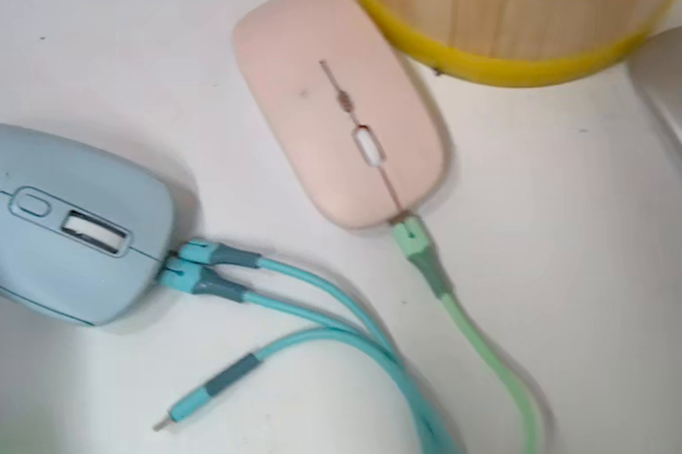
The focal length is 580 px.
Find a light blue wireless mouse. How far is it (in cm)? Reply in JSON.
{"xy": [32, 215], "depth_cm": 20.4}
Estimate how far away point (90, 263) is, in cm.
20.5
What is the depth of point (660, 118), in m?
0.233
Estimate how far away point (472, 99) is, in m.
0.250
